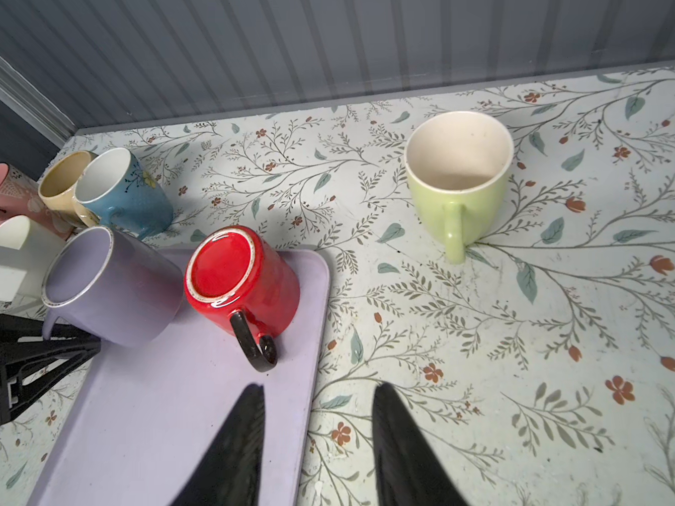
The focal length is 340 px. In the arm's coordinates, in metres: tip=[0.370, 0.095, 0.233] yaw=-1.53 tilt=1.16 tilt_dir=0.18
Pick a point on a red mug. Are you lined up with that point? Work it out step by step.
Red mug: pixel (242, 279)
Where the gripper would land if lowered straight down: (400, 460)
Offset right in the picture ≈ -0.105 m
Offset up in the picture ≈ 0.117 m
Picture right, in the arm's axes = (cos(yaw), sin(yaw)) = (cos(-1.53), sin(-1.53)) = (0.041, -0.999)
Picture up, in the arm's axes = (-sin(yaw), cos(yaw)) = (0.999, 0.041)
Move = offset right × picture right + offset up × picture up = -0.105 × (0.041, -0.999) + 0.117 × (0.999, 0.041) = (0.113, 0.110) m
New position = tip + move = (0.370, 0.095) + (0.113, 0.110) = (0.483, 0.205) m
Length of the move = √(0.113² + 0.110²) = 0.158 m
Lined up (within 0.02 m)? 0.158 ≥ 0.02, so no
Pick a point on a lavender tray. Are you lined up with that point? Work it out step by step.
Lavender tray: pixel (167, 410)
Where the gripper would land if lowered straight down: (400, 460)
Offset right in the picture ≈ -0.224 m
Offset up in the picture ≈ 0.045 m
Picture right, in the arm's axes = (cos(yaw), sin(yaw)) = (cos(-1.53), sin(-1.53)) = (0.041, -0.999)
Picture up, in the arm's axes = (-sin(yaw), cos(yaw)) = (0.999, 0.041)
Move = offset right × picture right + offset up × picture up = -0.224 × (0.041, -0.999) + 0.045 × (0.999, 0.041) = (0.036, 0.226) m
New position = tip + move = (0.370, 0.095) + (0.036, 0.226) = (0.406, 0.321) m
Length of the move = √(0.036² + 0.226²) = 0.229 m
Lined up (within 0.02 m)? 0.229 ≥ 0.02, so no
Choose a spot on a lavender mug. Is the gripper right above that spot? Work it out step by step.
Lavender mug: pixel (115, 285)
Where the gripper would land if lowered straight down: (400, 460)
Offset right in the picture ≈ -0.211 m
Offset up in the picture ≈ 0.114 m
Picture right, in the arm's axes = (cos(yaw), sin(yaw)) = (cos(-1.53), sin(-1.53)) = (0.041, -0.999)
Picture up, in the arm's axes = (-sin(yaw), cos(yaw)) = (0.999, 0.041)
Move = offset right × picture right + offset up × picture up = -0.211 × (0.041, -0.999) + 0.114 × (0.999, 0.041) = (0.105, 0.215) m
New position = tip + move = (0.370, 0.095) + (0.105, 0.215) = (0.475, 0.310) m
Length of the move = √(0.105² + 0.215²) = 0.239 m
Lined up (within 0.02 m)? 0.239 ≥ 0.02, so no
